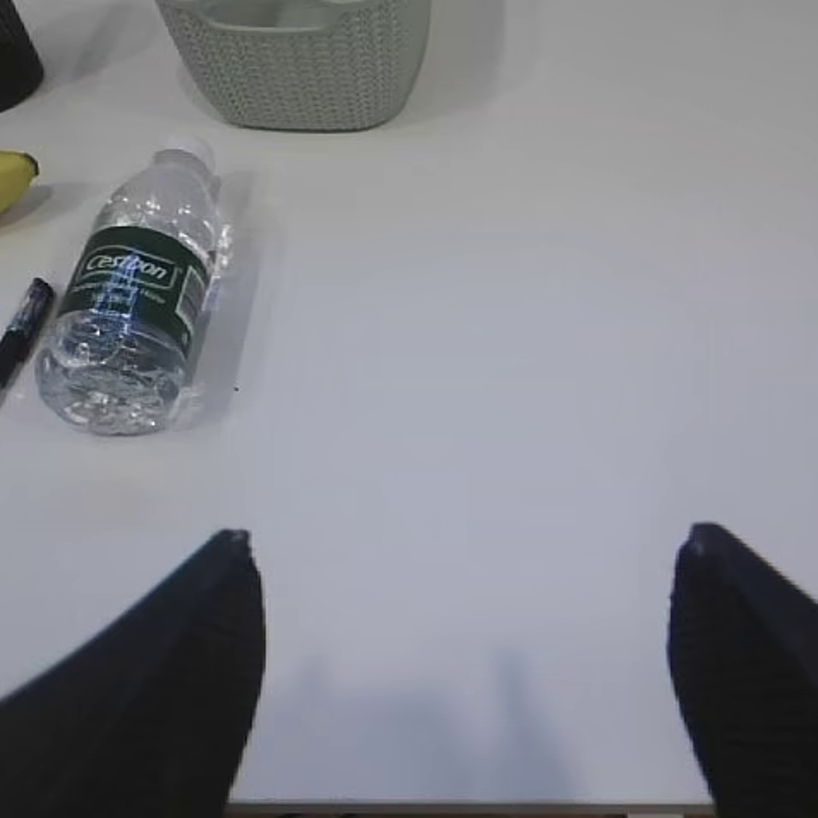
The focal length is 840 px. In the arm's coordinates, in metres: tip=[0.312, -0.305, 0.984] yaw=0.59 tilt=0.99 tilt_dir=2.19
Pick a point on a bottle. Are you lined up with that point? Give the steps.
Bottle: at (114, 354)
Going straight down, the gripper lands at: (475, 767)
Offset right in the picture ≈ -0.151 m
Offset up in the picture ≈ 0.161 m
Picture right, in the arm's axes = (cos(yaw), sin(yaw)) = (cos(0.59), sin(0.59)) = (0.831, 0.556)
Picture up, in the arm's axes = (-sin(yaw), cos(yaw)) = (-0.556, 0.831)
Move = offset right × picture right + offset up × picture up = -0.151 × (0.831, 0.556) + 0.161 × (-0.556, 0.831) = (-0.215, 0.050) m
New position = tip + move = (0.312, -0.305) + (-0.215, 0.050) = (0.097, -0.255) m
Distance to move = √((-0.215)² + 0.050²) = 0.221 m
Lined up (within 0.02 m)? 0.221 ≥ 0.02, so no
